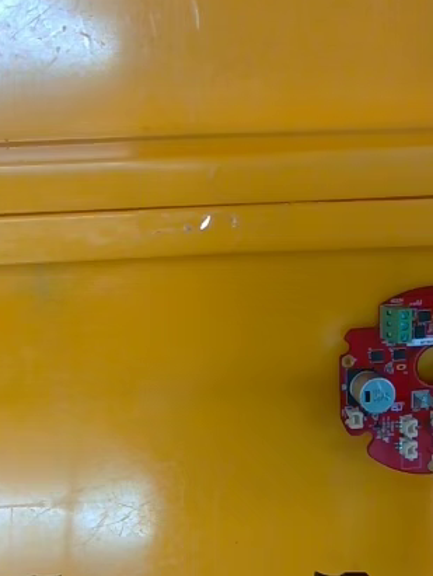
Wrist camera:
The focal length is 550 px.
Guess how far pixel (x=229, y=379) is from the lens.
1. 50.9 centimetres
2. 25.8 centimetres
3. 13.1 centimetres
2

Find the depth of pixel (x=135, y=117).
1. 5.7 centimetres
2. 11.3 centimetres
3. 2.8 centimetres
4. 22.6 centimetres
4

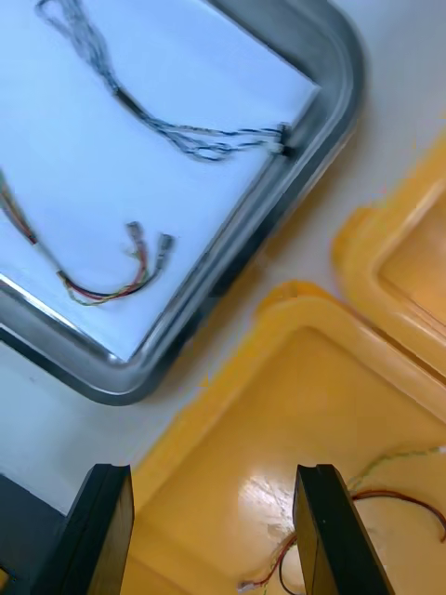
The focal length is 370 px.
Guess how far pixel (x=150, y=43) is from the lens.
1. 20.4 centimetres
2. 31.4 centimetres
1

Find the depth of pixel (x=280, y=278).
1. 11.9 centimetres
2. 23.5 centimetres
3. 6.1 centimetres
2

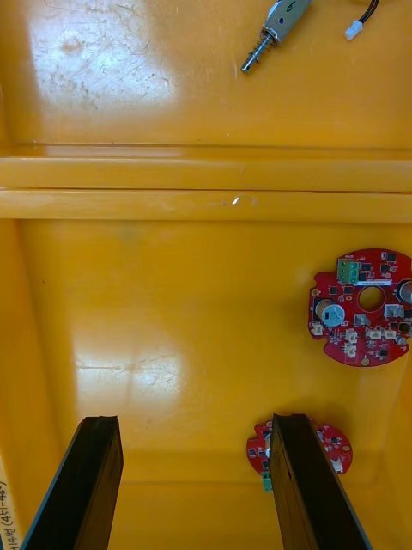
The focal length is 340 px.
Guess how far pixel (x=399, y=462) is from the lens.
1. 29.0 centimetres
2. 17.5 centimetres
1

Find the depth of pixel (x=87, y=169).
1. 16.6 centimetres
2. 27.1 centimetres
3. 10.2 centimetres
4. 44.3 centimetres
1

